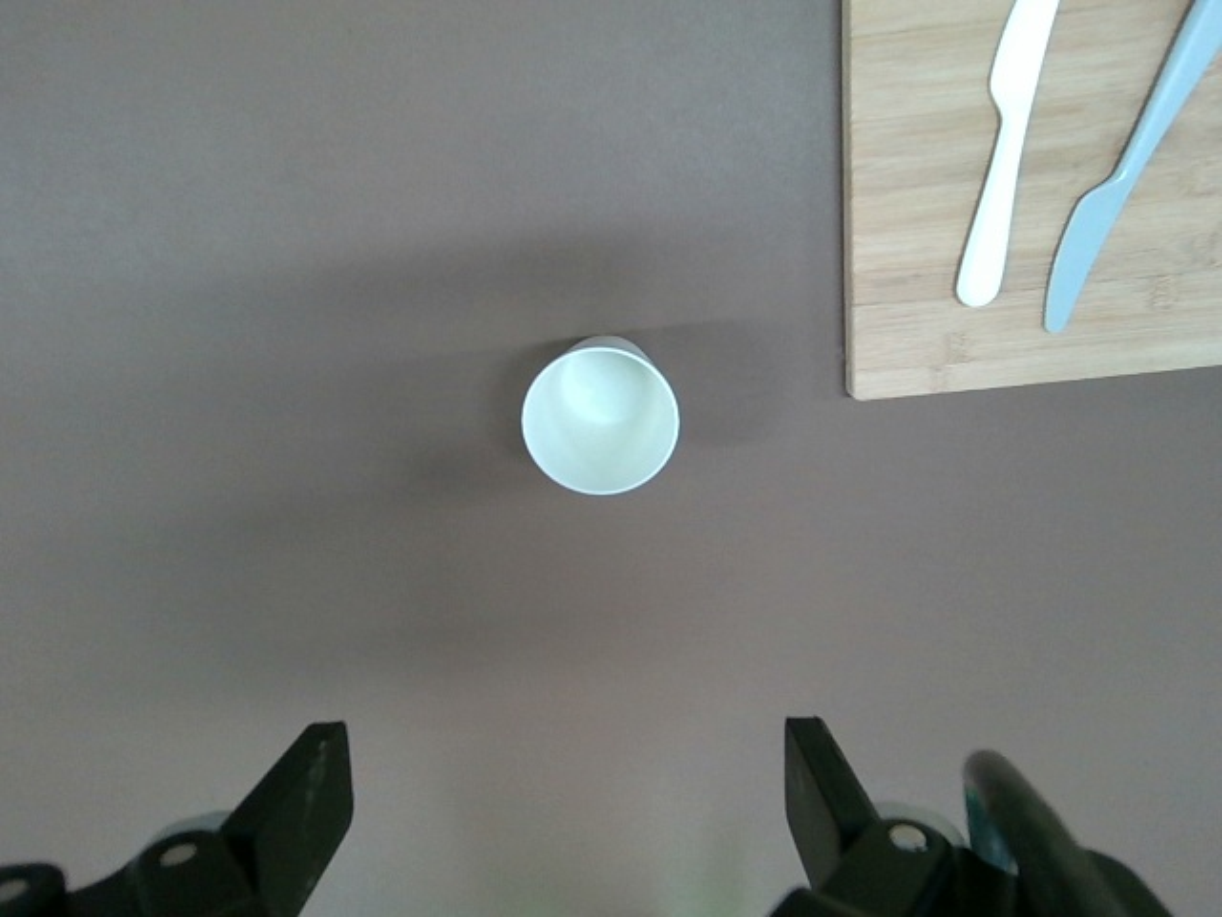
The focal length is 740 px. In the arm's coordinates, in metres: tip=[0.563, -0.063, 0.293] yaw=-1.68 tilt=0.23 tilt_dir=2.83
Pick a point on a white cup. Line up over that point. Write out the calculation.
White cup: at (600, 411)
Spot straight below the gripper: (614, 396)
Offset right in the picture ≈ -0.009 m
Offset up in the picture ≈ -0.009 m
Picture right, in the arm's axes = (cos(yaw), sin(yaw)) = (cos(-1.68), sin(-1.68)) = (-0.109, -0.994)
Picture up, in the arm's axes = (-sin(yaw), cos(yaw)) = (0.994, -0.109)
Move = offset right × picture right + offset up × picture up = -0.009 × (-0.109, -0.994) + (-0.009) × (0.994, -0.109) = (-0.008, 0.010) m
New position = tip + move = (0.563, -0.063) + (-0.008, 0.010) = (0.555, -0.053) m
Length of the move = √((-0.008)² + 0.010²) = 0.013 m
Already lined up (within 0.02 m)? 0.013 < 0.02, so yes
